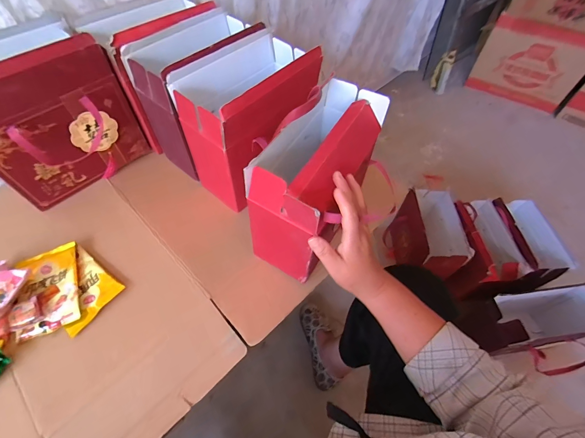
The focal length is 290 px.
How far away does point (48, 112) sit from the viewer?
0.514 m

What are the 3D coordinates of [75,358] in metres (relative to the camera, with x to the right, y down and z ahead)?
(-0.345, 0.222, 0.456)

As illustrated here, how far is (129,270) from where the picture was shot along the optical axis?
21.04 inches

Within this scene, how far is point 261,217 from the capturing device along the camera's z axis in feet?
1.439

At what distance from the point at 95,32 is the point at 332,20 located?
0.842 metres

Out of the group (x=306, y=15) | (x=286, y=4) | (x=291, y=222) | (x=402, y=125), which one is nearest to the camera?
(x=291, y=222)

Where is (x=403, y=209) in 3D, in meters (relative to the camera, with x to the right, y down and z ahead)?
(0.387, -0.033, 1.003)

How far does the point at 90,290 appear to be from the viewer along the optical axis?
0.507 metres

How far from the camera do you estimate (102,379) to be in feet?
1.492

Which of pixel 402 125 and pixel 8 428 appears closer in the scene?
pixel 8 428

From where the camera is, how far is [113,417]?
436mm

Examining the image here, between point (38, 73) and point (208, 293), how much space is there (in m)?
0.456

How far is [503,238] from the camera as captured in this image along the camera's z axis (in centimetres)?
88.1

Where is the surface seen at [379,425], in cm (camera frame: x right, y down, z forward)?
(14.1, 33.3, 46.3)

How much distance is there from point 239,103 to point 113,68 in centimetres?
29.2

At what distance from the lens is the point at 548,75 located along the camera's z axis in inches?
55.12

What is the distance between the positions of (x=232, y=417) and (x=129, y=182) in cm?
69.8

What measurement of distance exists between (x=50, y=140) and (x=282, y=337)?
816 mm

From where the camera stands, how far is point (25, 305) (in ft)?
1.560

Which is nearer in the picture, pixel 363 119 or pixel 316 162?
pixel 316 162

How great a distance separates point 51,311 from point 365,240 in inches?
20.58

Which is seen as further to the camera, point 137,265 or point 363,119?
point 137,265

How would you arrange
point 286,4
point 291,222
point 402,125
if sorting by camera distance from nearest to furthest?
point 291,222
point 286,4
point 402,125
